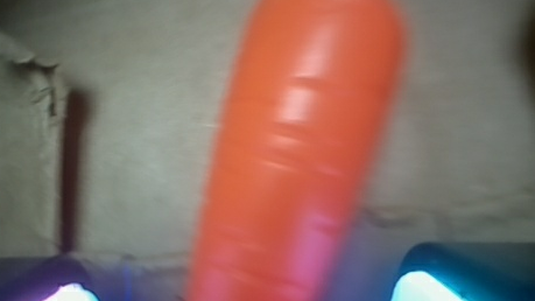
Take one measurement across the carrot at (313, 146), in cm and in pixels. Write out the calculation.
Physical size ≈ 2.5 cm
Edge pixels: (222, 120), (370, 162)
Apparent size = √((370 - 222)² + (162 - 120)²) = 154 px
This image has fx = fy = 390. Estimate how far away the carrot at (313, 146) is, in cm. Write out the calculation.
Depth = focal length · physical size / apparent size = 390 · 2.5 / 154 = 6.3 cm
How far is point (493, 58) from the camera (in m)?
0.076
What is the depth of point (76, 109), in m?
0.082
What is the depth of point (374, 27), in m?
0.061
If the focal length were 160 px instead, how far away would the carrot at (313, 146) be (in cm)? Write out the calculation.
Depth = focal length · physical size / apparent size = 160 · 2.5 / 154 = 2.6 cm
